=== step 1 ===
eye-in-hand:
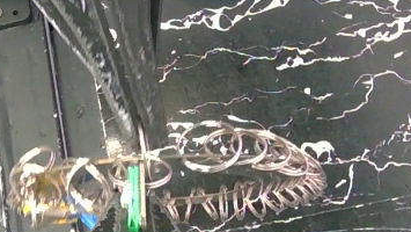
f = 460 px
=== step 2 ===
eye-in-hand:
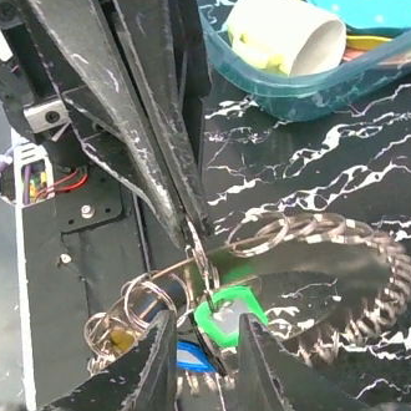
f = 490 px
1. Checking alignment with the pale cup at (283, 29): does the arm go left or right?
right
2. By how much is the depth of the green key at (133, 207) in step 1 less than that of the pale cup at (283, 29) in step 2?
35.7 cm
